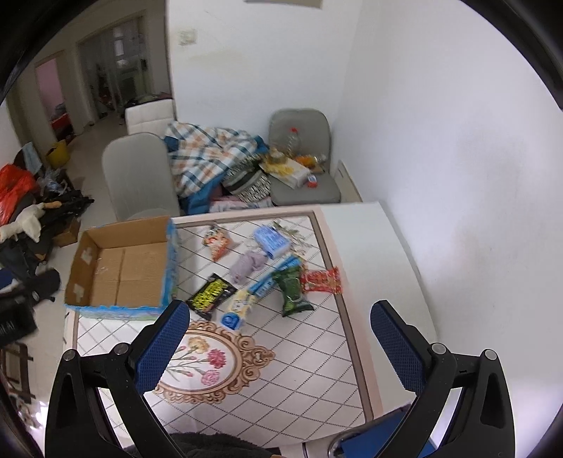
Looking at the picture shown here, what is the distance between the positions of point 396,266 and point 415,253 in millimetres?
107

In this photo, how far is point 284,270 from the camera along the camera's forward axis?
0.558m

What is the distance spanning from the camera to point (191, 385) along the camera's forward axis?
1.275ft

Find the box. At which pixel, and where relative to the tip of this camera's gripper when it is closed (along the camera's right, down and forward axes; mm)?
(116,268), offset (-500, 52, 394)

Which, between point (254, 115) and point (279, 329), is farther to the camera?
point (254, 115)

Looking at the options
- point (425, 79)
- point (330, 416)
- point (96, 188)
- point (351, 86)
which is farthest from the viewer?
point (96, 188)

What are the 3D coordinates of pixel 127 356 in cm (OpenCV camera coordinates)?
(-5.9, 4.5, 6.0)

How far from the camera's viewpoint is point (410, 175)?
641mm

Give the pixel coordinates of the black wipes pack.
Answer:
(210, 295)

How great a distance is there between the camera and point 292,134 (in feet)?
3.914

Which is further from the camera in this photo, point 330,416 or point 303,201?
point 303,201

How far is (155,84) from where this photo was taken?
2.622 metres

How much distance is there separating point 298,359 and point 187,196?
97.7cm

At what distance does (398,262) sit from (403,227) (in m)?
0.158

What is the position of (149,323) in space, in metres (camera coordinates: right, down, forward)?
(-0.337, 0.218, 0.459)

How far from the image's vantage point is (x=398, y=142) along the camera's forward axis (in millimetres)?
668

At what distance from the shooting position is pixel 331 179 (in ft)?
4.239

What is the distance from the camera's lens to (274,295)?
54.6 cm

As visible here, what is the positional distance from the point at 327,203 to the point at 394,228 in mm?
508
